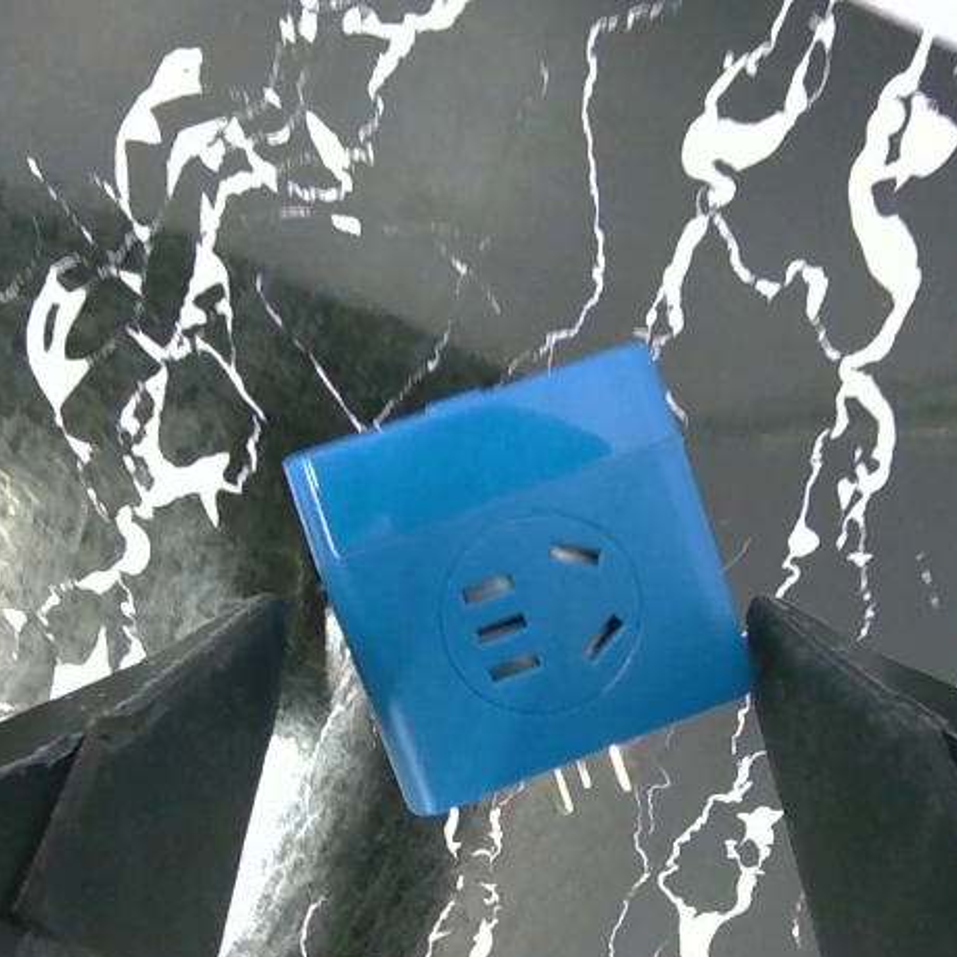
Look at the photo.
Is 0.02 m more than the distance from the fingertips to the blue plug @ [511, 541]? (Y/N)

N

